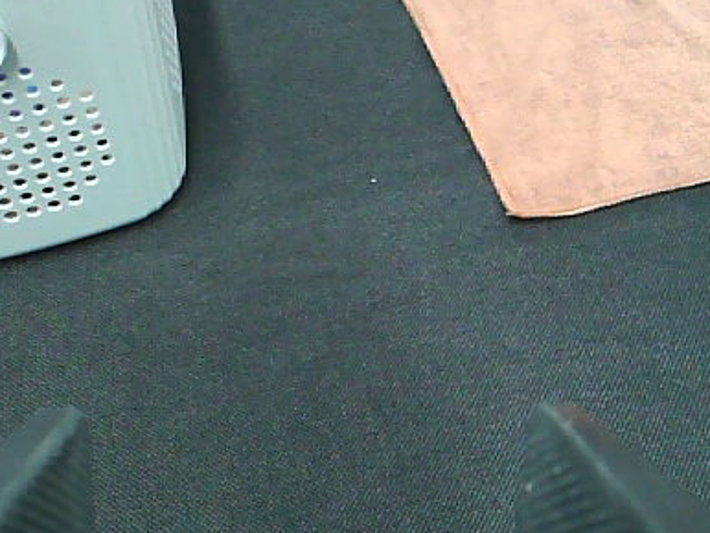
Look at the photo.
[INFO] the surface at 135,241 z distance from camera (m): 0.458
[INFO] camera-to-surface at 247,263 distance (m): 0.448
[INFO] the surface at 679,68 distance to camera (m): 0.533
[INFO] d(the surface at 433,32, the surface at 135,241) (m): 0.230
[INFO] spatial distance the surface at 247,263 to the surface at 350,344 (m): 0.070
[INFO] larger camera distance the surface at 659,522 or the surface at 350,344: surface at 350,344
[INFO] depth reading for the surface at 433,32 (m): 0.558
